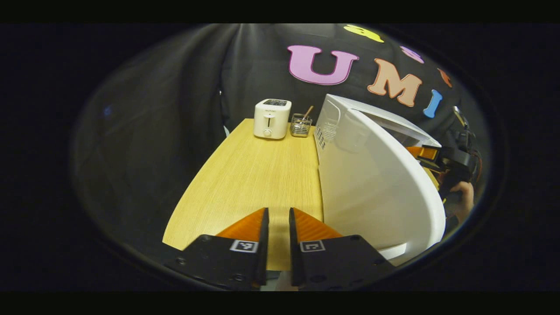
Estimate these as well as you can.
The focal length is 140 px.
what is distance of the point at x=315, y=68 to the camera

48.4 cm or so.

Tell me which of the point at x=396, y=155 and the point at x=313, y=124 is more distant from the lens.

The more distant is the point at x=313, y=124.

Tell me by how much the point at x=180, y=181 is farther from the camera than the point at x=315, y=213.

That's about 19.2 cm.

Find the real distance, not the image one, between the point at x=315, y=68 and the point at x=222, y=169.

About 60.1 cm, straight-line.

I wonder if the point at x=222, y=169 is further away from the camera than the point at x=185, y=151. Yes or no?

no

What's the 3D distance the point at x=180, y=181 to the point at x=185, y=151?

Estimated: 15.3 cm.

